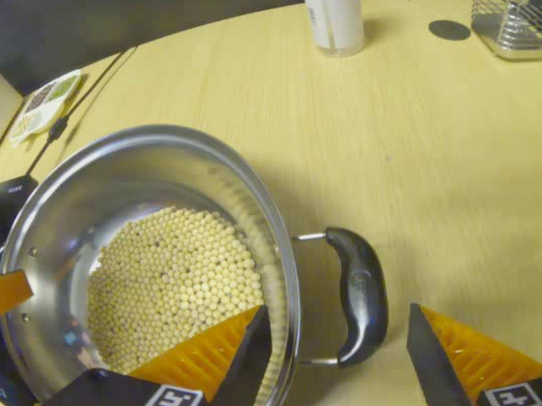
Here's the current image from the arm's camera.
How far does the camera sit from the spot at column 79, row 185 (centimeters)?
25.8 centimeters
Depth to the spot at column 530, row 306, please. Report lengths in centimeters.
17.2 centimeters
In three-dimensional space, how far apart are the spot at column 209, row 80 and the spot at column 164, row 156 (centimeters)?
19.1 centimeters
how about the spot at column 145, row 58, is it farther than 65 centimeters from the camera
no
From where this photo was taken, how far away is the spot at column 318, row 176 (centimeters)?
27.1 centimeters
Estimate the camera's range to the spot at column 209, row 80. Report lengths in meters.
0.376 meters
